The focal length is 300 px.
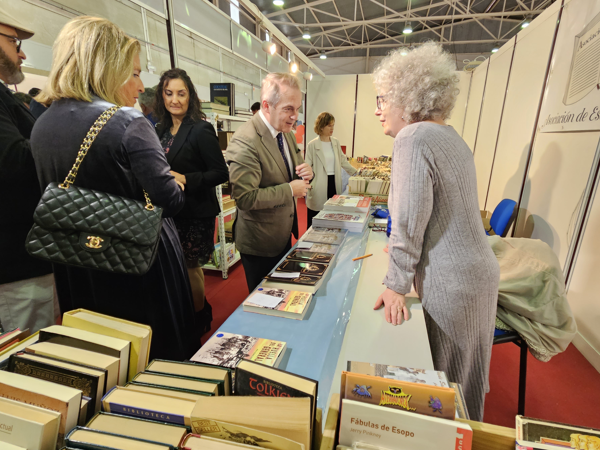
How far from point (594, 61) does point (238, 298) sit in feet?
11.8

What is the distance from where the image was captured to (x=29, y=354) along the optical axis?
625 millimetres

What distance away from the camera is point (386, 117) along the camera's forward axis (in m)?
1.21

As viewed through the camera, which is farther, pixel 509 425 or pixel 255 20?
pixel 255 20

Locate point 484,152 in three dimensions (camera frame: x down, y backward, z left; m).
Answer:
(-1.25, -5.11, -3.20)

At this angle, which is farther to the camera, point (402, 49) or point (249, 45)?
point (249, 45)

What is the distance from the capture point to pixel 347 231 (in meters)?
2.06

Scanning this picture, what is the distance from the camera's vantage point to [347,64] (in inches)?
592

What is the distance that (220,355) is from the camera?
2.88ft

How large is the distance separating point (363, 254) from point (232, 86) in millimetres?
2735

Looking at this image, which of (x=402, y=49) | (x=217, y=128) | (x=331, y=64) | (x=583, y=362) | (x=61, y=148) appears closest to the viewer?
(x=61, y=148)

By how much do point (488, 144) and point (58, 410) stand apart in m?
5.86

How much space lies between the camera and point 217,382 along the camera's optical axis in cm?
59

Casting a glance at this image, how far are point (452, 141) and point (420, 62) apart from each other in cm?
30

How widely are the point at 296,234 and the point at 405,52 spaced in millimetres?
1311

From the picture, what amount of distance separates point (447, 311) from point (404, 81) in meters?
0.86

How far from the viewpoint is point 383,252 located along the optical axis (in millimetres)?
1708

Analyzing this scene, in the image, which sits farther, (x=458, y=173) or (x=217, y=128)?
(x=217, y=128)

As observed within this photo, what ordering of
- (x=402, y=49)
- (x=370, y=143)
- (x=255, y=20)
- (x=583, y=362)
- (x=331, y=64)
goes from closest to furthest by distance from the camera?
1. (x=402, y=49)
2. (x=583, y=362)
3. (x=255, y=20)
4. (x=370, y=143)
5. (x=331, y=64)

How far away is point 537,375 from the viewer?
2.05m

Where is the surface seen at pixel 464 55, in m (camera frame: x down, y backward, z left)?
(-7.51, -13.24, -7.33)

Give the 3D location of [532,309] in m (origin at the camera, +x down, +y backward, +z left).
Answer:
(0.40, -1.37, -1.10)

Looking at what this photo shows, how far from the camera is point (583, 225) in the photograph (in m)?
2.24
